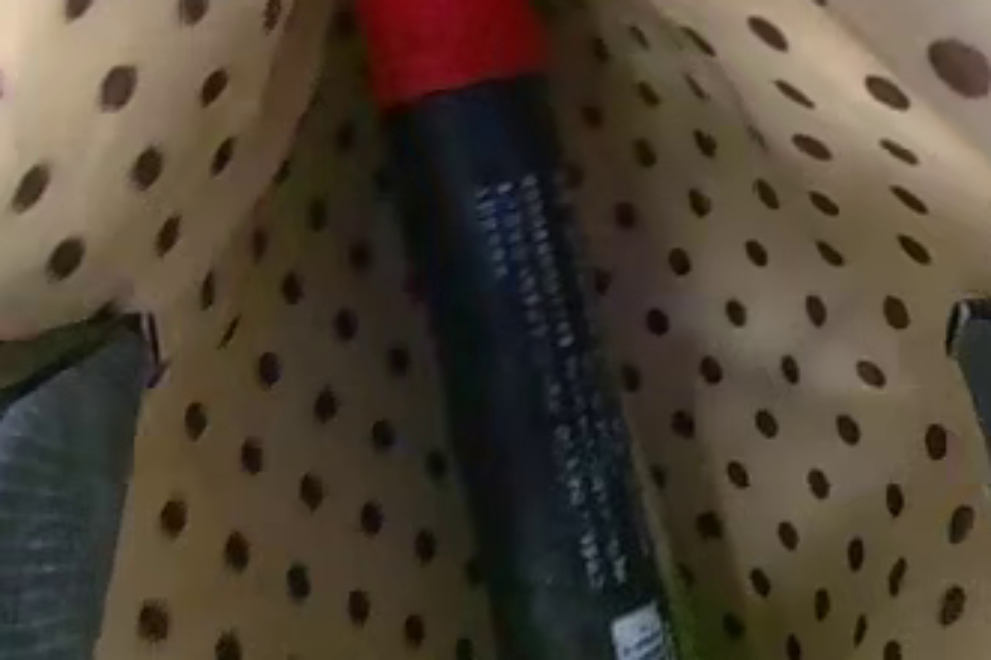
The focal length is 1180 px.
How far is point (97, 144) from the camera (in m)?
0.094
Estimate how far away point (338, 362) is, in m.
0.143
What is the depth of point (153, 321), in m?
0.119
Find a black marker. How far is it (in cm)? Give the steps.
Position in the image: (532, 428)
Opposite edges: (445, 391), (596, 356)
Span in pixels = sqrt((596 - 445)^2 + (391 - 356)^2) = 155 px
True span ≈ 1.6 cm
Distance from the camera = focal length * true span / span in pixels = 1180 * 1.6 / 155 = 12.2 cm
